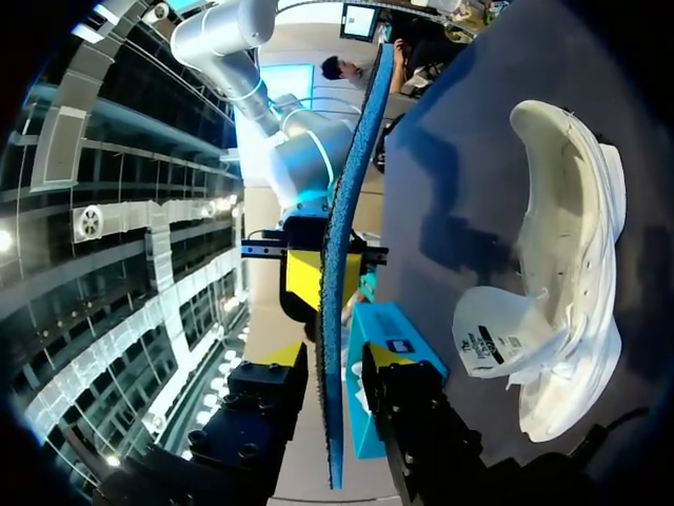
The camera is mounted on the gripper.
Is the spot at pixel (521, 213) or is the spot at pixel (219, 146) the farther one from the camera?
The spot at pixel (219, 146).
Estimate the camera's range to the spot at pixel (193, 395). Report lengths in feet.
13 ft.
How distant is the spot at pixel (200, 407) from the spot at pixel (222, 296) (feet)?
11 ft.
